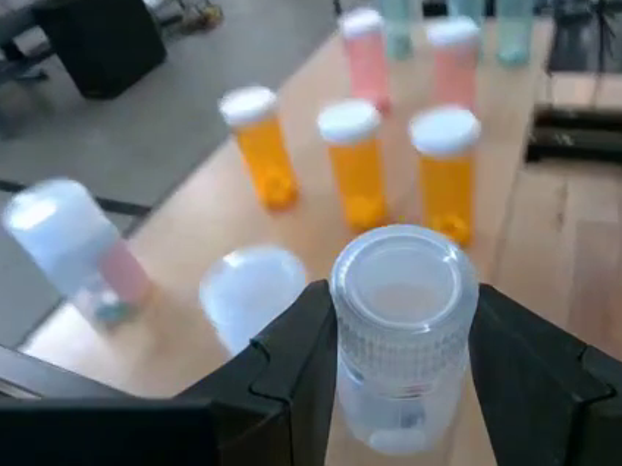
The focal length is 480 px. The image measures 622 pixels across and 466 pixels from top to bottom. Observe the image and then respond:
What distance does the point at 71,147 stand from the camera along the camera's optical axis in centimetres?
275.9

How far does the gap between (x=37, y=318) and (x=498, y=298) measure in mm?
1969

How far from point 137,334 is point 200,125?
251.6 cm

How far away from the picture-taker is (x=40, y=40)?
140.50 inches

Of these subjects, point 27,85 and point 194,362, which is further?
point 27,85

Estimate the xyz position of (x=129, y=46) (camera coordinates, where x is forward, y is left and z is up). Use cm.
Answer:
(313.0, 113.7, 118.7)

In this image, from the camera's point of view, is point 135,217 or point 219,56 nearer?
point 135,217

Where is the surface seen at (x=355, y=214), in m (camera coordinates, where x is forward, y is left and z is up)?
(0.240, -0.023, 0.009)

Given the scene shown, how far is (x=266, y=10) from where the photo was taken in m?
3.833

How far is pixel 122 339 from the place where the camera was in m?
0.232

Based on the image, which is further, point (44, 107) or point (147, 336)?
point (44, 107)

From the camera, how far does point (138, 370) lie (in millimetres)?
216

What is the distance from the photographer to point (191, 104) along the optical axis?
9.292ft

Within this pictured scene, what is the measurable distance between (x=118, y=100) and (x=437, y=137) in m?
3.274

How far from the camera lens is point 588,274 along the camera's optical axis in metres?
0.362

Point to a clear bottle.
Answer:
(396,330)

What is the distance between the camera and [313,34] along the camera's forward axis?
3244mm

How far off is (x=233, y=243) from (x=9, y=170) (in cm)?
291.1
